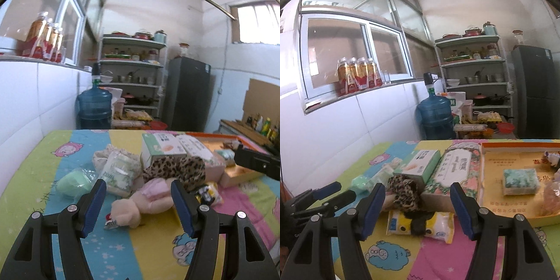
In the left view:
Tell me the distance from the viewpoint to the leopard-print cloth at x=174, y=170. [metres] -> Roughly 0.190m from the viewpoint.
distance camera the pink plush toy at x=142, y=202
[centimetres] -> Its depth is about 15.4cm.
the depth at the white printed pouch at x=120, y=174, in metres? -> That's 0.207m.
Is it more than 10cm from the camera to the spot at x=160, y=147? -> yes
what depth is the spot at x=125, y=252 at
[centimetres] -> Estimated at 11.9cm.
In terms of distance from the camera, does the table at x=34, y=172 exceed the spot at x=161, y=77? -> no
